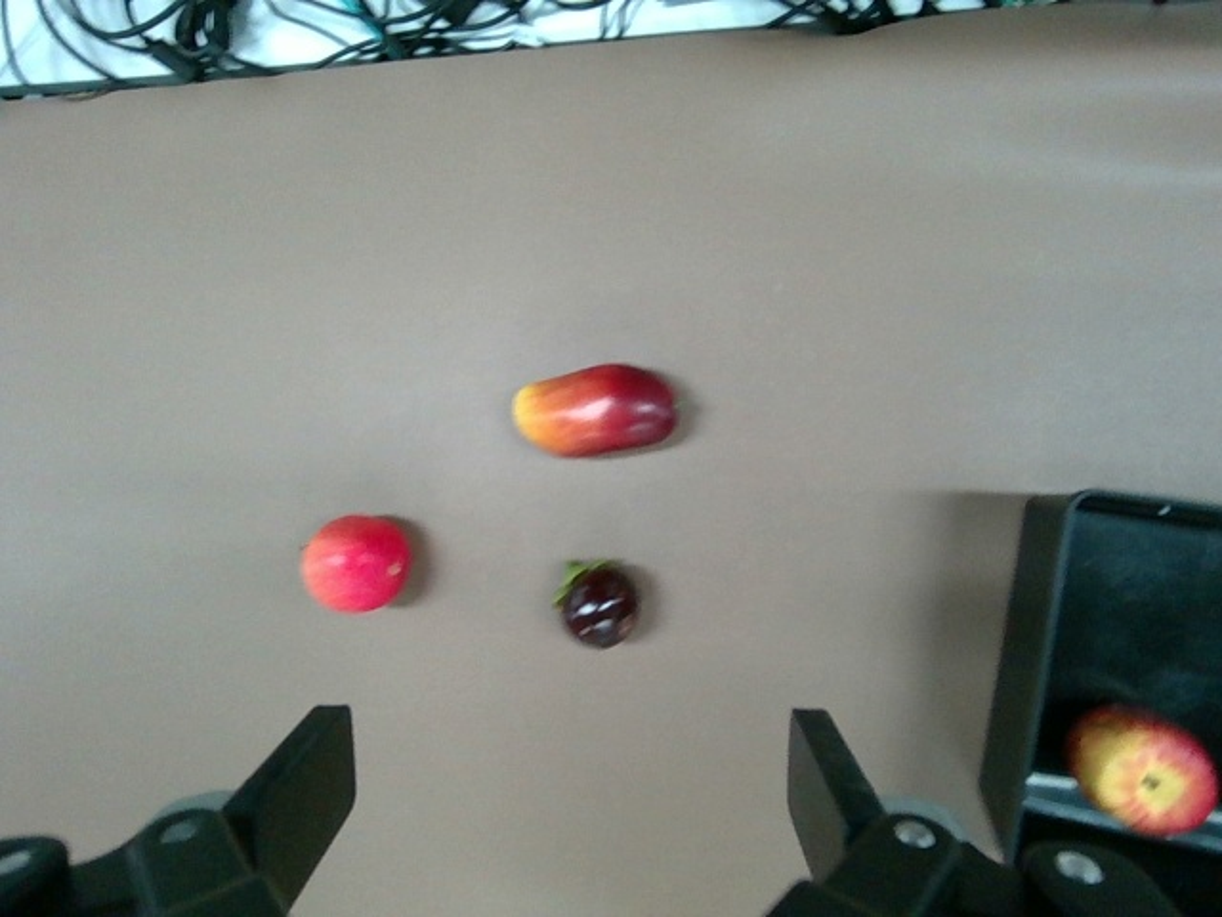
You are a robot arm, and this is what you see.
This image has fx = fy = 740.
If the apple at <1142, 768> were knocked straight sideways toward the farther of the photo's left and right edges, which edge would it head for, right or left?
left

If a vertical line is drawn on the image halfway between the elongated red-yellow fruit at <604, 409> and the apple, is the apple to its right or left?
right

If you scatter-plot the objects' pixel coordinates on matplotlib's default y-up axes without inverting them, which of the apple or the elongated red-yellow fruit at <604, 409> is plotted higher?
the apple

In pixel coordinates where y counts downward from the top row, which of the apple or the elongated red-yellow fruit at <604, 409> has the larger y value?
the apple

